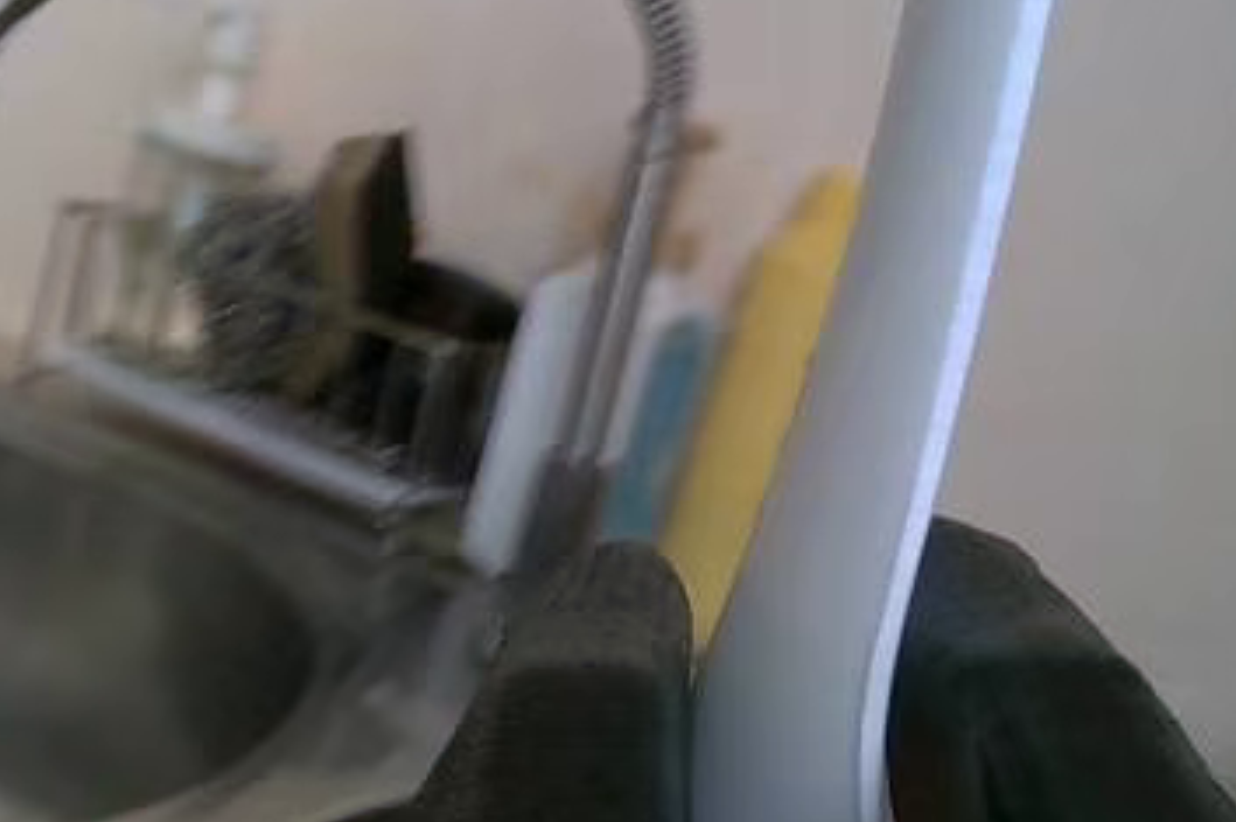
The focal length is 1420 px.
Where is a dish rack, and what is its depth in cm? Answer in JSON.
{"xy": [383, 438], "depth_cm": 53.4}
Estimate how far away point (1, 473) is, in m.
0.533
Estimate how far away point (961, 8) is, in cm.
7.5
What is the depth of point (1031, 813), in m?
0.064
